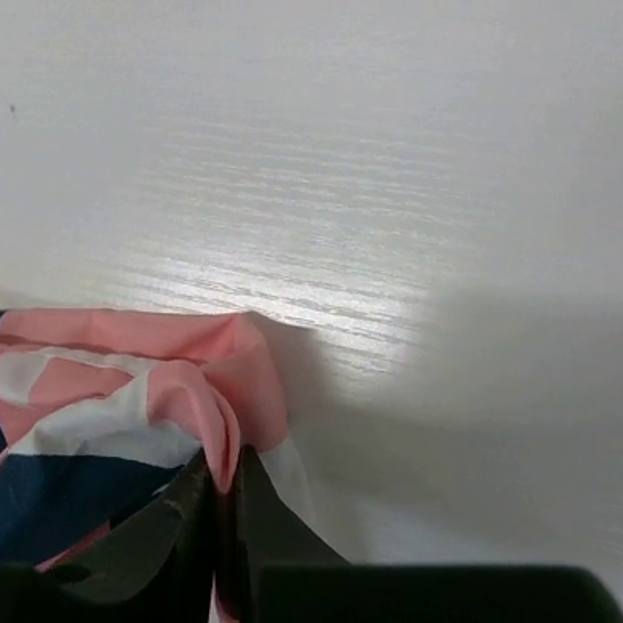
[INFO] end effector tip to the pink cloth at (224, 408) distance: 14 millimeters.
